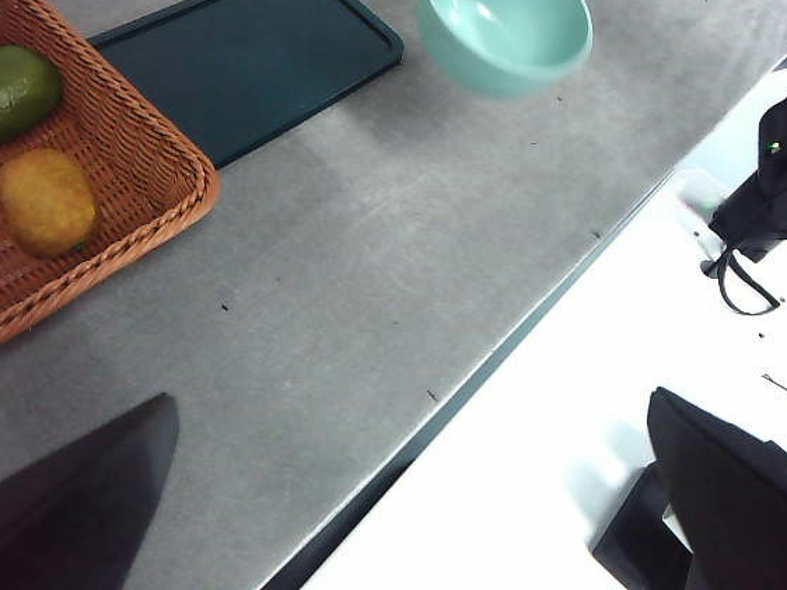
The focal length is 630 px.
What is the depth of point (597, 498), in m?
0.434
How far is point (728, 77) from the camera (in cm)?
72.1
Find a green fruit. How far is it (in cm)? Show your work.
Location: (6, 91)
Edge pixels: (9, 45), (9, 139)
Size in pixels = 139 - 45 = 94 px
Actual size ≈ 6.4 cm
Distance from the camera = focal length × actual size / size in pixels = 630 × 6.4 / 94 = 42.9 cm
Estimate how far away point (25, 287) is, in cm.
41.1
